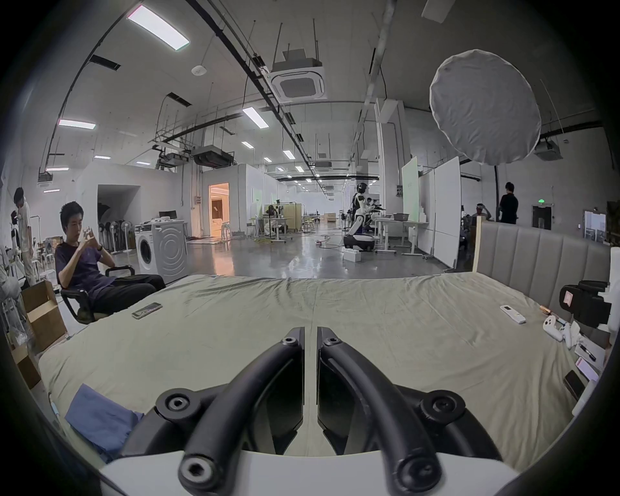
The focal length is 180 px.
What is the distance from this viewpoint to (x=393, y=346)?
0.442 meters

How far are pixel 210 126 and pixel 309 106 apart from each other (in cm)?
390.3

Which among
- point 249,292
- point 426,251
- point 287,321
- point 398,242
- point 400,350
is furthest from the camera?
point 398,242

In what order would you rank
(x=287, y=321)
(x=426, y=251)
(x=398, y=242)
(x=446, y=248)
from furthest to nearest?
1. (x=398, y=242)
2. (x=426, y=251)
3. (x=446, y=248)
4. (x=287, y=321)

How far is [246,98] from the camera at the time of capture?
3753 millimetres

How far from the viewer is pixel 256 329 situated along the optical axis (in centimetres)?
54.7

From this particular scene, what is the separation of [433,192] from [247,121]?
6.461 metres

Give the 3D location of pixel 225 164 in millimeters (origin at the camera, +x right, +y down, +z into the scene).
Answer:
(-3485, -3455, 6558)

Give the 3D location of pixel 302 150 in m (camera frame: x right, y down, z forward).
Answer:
(-0.338, -4.184, 7.105)

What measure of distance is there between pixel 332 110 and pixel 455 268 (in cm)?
645.1

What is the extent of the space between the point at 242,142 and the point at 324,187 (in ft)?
13.200

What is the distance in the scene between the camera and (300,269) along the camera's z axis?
2980mm

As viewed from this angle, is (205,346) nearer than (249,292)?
Yes

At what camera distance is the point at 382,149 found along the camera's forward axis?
5262 millimetres

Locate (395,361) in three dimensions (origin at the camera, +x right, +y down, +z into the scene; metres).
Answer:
(0.217, 0.287, 0.380)

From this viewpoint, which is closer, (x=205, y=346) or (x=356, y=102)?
(x=205, y=346)

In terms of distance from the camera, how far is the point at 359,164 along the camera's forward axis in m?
6.771

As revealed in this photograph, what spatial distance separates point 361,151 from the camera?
6.620 metres

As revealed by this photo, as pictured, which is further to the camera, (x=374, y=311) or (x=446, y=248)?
(x=446, y=248)

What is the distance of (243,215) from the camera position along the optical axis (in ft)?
22.513

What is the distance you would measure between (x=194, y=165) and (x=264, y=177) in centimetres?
314.1

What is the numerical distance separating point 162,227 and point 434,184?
14.882 feet

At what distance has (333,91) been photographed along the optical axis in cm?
449.7
